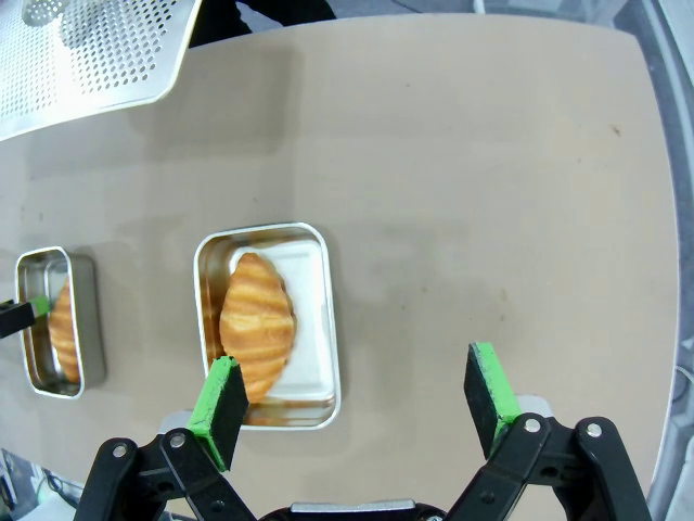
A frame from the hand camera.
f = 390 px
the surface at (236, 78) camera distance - 40 cm
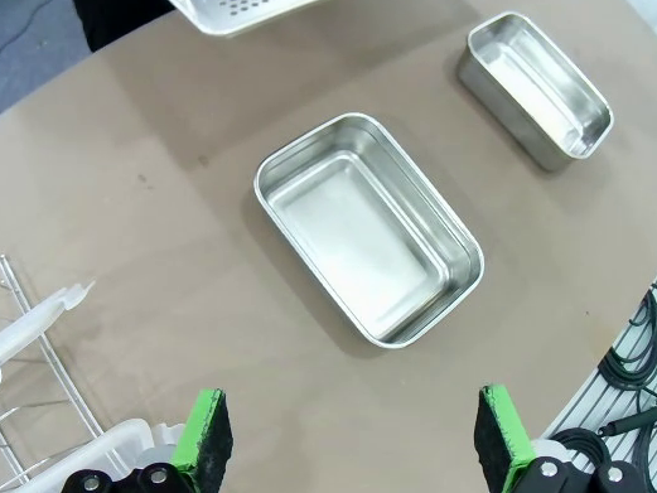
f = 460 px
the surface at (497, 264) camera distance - 43 cm
